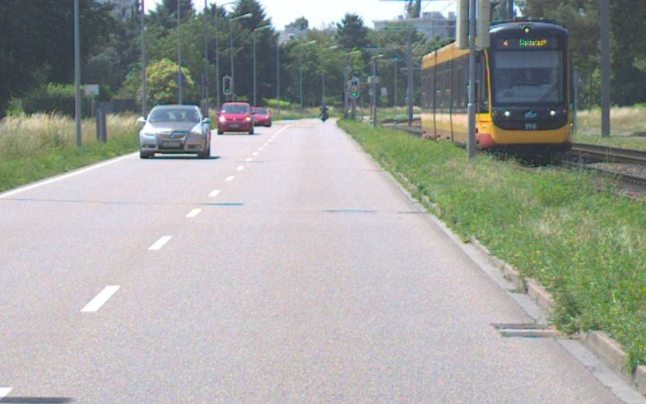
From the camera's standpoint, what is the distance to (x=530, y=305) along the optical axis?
72.1 feet

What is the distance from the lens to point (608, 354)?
17.7 metres

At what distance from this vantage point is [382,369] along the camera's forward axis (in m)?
16.8

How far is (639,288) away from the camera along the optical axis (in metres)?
19.3

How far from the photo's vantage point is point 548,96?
2809 inches

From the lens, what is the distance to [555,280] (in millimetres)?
23786

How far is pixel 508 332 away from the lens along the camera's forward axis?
63.4 ft

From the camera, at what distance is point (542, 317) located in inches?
816

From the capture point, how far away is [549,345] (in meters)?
18.4
